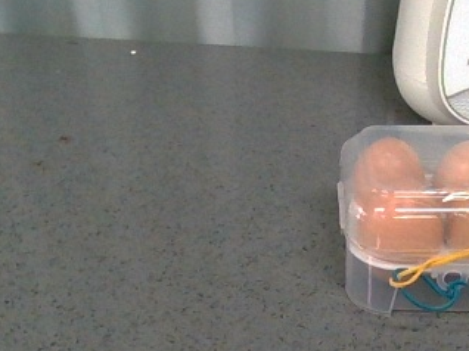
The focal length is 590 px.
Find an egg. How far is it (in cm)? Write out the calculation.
Position in the image: (398, 230)
Opposite edges: (356, 225), (443, 230)
Apparent size = sqrt((443 - 356)^2 + (230 - 225)^2) = 87 px
Physical size: about 4.2 cm
Distance from the camera = focal length * physical size / apparent size = 590 * 4.2 / 87 = 28.5 cm
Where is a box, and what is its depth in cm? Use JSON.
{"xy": [444, 208], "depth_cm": 28.3}
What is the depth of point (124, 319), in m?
0.293
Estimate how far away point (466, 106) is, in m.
0.457
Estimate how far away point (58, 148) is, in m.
0.453
